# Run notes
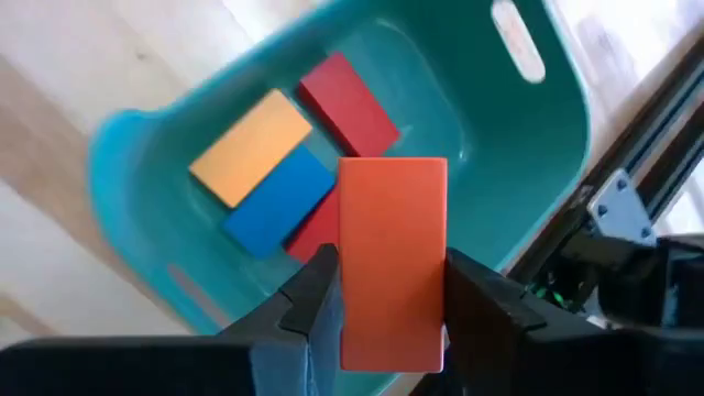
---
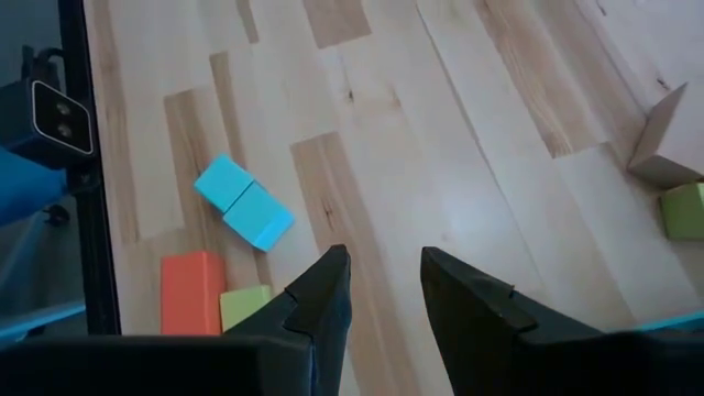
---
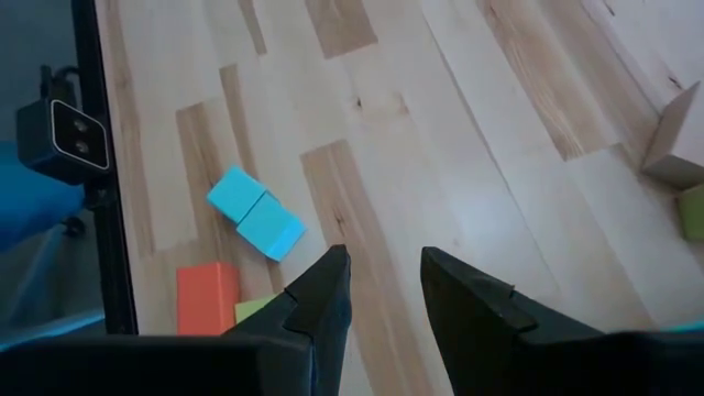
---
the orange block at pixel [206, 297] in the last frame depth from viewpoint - 0.213 meters.
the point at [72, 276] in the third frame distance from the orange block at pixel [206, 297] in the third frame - 1.279 meters.
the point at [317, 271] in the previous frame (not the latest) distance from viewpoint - 0.086 meters.
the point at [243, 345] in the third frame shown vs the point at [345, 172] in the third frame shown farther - The point at [345, 172] in the third frame shown.
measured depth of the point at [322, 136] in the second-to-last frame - 0.269 meters.
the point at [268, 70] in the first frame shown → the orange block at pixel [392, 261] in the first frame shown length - 0.145 meters.
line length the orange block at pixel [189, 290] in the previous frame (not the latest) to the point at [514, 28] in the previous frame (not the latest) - 0.307 meters.
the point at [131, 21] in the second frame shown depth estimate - 0.313 meters.
